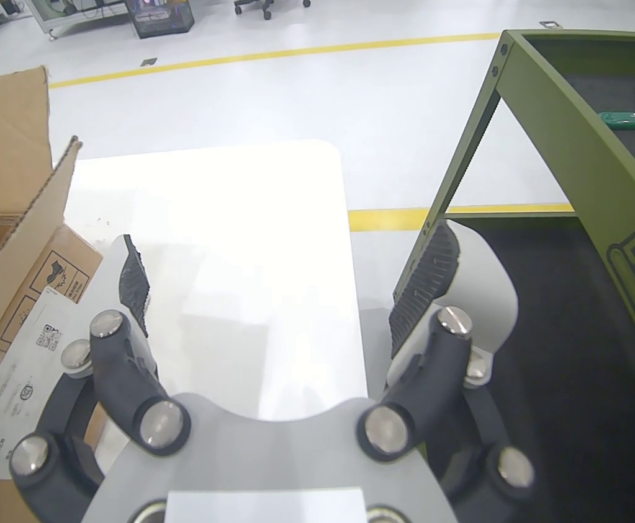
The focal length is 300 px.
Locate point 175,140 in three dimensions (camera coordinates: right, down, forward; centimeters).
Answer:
(-76.5, -64.1, 144.6)

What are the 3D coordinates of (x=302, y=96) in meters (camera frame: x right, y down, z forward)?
(-0.092, -0.937, 1.600)

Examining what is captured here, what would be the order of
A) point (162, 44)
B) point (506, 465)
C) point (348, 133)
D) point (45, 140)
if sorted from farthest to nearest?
point (162, 44) > point (348, 133) > point (45, 140) > point (506, 465)

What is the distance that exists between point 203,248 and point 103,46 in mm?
3137

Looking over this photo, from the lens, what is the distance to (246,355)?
0.318 meters

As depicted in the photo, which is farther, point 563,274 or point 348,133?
point 348,133

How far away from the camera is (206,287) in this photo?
35.7 cm

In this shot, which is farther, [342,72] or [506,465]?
[342,72]

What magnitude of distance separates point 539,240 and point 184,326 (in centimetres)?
64.2

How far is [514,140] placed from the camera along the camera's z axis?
1.356 m

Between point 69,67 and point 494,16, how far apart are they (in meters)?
3.404

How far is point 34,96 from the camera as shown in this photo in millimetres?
191

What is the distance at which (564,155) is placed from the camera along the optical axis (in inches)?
10.17

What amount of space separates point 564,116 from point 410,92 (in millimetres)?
1587

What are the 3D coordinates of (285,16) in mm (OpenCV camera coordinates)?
(-258, -2045, 2204)

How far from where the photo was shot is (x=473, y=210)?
1164mm

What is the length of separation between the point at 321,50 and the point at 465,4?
53.54 inches

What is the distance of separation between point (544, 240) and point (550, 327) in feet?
0.582

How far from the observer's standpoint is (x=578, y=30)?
305mm

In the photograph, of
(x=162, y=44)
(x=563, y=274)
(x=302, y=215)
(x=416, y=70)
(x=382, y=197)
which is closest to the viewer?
(x=302, y=215)

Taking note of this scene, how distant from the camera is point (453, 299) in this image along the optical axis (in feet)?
0.291

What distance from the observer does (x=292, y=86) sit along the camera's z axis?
1658 mm

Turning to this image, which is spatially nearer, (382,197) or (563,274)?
(563,274)
